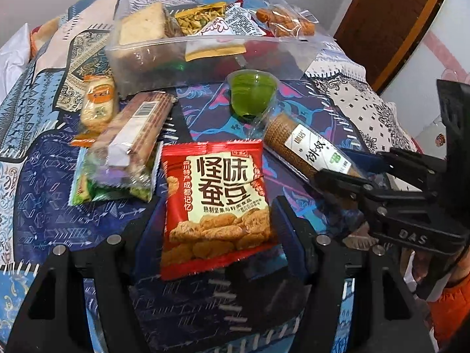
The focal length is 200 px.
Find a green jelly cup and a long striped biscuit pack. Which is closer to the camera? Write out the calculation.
Green jelly cup: at (252, 94), depth: about 19.1 cm
Long striped biscuit pack: at (133, 139), depth: about 12.8 cm
Depths: 12.8 < 19.1
Closer: long striped biscuit pack
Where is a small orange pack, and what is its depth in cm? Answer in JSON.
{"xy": [97, 100], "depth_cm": 17.2}
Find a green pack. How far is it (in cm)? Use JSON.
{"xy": [84, 188], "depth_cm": 12.4}
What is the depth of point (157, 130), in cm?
15.5
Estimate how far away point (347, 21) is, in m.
1.45
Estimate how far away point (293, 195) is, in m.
0.16
